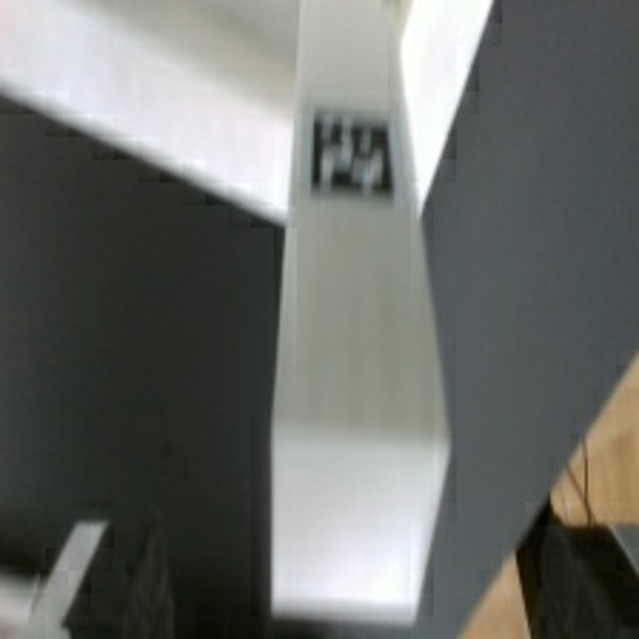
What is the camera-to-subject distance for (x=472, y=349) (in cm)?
27.1

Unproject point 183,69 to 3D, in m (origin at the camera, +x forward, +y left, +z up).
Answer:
(0.166, 0.051, 0.051)

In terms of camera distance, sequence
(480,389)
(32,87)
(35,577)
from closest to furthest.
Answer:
(32,87)
(480,389)
(35,577)

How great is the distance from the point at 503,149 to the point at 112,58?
17.0 centimetres

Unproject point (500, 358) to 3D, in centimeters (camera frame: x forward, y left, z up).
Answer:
(27.4, -10.7, -1.5)

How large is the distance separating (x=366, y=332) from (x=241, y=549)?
0.995 feet

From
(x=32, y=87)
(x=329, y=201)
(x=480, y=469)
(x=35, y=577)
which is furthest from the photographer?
(x=35, y=577)

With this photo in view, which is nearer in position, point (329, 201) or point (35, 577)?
point (329, 201)

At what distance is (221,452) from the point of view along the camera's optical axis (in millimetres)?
307

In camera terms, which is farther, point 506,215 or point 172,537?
point 172,537

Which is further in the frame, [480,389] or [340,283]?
[480,389]

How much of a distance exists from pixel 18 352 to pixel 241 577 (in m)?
0.191

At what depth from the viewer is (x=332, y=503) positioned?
7.8 cm

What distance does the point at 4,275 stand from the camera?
0.243 m

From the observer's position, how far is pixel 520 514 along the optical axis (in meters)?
0.345

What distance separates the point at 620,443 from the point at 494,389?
1.667m

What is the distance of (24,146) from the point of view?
0.212 meters

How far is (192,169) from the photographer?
182mm

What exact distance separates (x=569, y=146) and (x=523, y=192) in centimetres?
2.3

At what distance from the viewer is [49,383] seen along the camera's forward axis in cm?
27.8

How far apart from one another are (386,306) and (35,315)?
24.4 cm

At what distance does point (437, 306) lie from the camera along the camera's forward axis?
0.257 meters

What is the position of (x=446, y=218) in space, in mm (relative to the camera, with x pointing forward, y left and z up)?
(232, -63, 28)
